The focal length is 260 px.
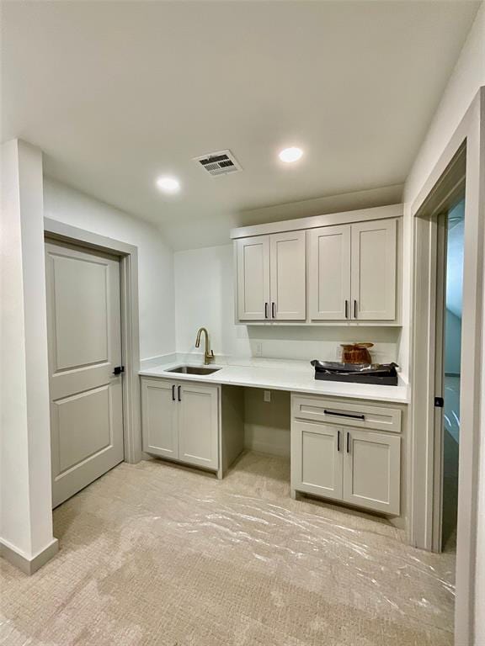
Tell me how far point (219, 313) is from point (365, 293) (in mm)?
1580

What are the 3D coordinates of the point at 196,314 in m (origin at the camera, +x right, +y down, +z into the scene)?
(-0.56, -0.11, 3.17)

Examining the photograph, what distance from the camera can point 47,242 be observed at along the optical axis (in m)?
1.92

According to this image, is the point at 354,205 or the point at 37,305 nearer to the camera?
the point at 37,305

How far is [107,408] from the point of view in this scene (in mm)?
2459

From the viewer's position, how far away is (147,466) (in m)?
2.56

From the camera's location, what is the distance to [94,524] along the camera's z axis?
183cm

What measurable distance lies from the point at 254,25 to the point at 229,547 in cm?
255

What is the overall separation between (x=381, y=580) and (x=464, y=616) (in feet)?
2.47

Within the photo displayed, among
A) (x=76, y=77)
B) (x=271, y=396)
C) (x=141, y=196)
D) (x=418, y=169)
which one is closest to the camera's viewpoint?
(x=76, y=77)

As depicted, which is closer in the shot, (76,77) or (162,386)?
(76,77)

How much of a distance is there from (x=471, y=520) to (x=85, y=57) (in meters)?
2.12

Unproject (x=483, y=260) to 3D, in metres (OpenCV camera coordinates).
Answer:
(0.74, -0.19, 0.79)

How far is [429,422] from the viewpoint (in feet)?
5.23

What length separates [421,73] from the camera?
107cm

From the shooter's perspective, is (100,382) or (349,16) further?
(100,382)

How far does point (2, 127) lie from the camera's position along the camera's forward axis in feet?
4.46

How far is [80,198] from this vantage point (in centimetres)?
209

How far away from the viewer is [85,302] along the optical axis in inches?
87.4

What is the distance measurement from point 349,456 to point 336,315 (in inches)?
42.5

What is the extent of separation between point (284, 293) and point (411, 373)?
1.19m

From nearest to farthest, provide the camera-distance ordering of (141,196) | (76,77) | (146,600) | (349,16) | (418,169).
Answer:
(349,16)
(76,77)
(146,600)
(418,169)
(141,196)

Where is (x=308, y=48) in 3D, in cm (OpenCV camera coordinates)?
(25, -102, 97)
